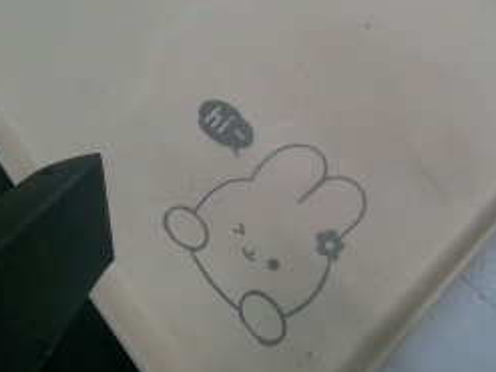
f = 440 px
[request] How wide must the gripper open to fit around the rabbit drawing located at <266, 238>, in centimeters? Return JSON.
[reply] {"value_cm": 7.1}
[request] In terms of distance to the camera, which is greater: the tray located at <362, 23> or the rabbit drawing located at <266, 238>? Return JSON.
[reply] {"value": "tray"}
